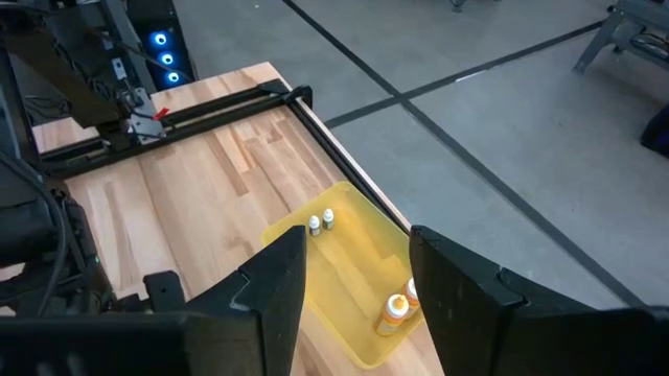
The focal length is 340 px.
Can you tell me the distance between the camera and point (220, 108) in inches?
31.06

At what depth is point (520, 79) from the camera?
2.519m

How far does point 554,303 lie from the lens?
63 mm

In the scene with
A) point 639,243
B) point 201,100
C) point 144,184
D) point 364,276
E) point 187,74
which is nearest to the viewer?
point 364,276

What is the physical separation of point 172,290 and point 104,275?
0.094m

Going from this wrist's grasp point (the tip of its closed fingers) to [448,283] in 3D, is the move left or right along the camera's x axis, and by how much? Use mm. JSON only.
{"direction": "right", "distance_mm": 19}

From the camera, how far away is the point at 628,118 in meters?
2.305

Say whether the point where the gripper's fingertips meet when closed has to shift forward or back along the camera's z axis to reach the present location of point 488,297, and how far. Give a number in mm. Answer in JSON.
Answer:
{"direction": "back", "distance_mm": 42}

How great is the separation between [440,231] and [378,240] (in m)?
1.135

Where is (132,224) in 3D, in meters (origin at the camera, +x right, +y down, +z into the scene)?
(-0.354, 0.069, 0.601)

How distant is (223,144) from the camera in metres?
0.734

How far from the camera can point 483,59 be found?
105.11 inches

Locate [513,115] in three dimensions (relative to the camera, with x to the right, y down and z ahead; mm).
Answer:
(1210, -463, 2250)

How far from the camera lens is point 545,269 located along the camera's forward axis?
1.549 metres

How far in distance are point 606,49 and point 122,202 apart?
373.8cm

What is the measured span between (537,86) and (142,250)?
278.0cm

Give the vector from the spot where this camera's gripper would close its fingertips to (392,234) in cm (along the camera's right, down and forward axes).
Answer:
(9.6, 6.8, 49.0)

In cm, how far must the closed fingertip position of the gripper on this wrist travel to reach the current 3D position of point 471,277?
4.0

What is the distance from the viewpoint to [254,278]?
0.231 feet

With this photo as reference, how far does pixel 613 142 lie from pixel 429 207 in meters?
1.414

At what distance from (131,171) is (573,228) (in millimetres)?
1941

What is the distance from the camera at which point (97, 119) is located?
0.589 metres

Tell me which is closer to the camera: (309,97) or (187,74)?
(309,97)

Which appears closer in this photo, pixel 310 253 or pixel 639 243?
pixel 310 253

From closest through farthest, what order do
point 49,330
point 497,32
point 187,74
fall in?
point 49,330 < point 187,74 < point 497,32

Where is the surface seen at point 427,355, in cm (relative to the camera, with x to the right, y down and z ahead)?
(14.0, 25.0, 49.6)
